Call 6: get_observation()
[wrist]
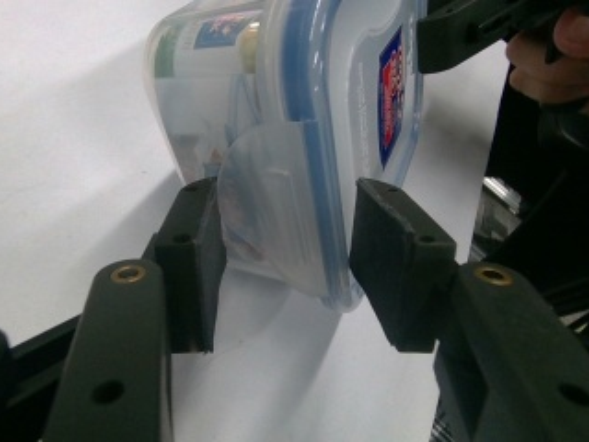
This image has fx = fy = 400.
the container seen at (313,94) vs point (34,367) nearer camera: point (34,367)
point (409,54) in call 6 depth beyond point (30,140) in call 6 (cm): 3.5
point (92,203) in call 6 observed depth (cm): 12.9
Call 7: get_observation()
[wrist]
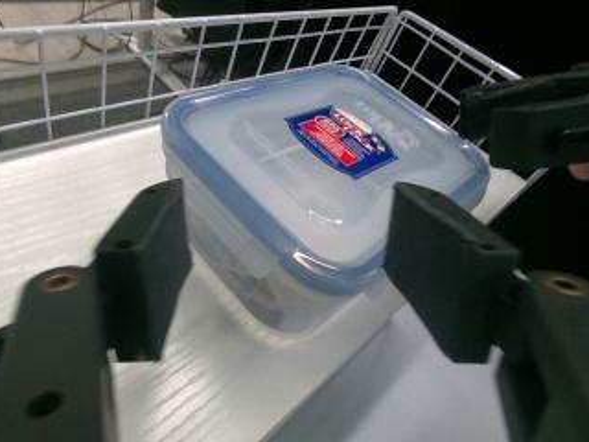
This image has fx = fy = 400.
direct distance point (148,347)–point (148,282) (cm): 1.4
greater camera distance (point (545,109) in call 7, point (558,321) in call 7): point (545,109) in call 7
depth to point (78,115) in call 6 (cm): 14.2
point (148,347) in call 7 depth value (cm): 7.8
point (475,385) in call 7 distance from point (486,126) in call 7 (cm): 32.0
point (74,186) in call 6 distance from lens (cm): 12.8
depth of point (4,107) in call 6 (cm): 12.9
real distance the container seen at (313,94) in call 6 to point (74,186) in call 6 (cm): 8.8
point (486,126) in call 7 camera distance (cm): 19.7
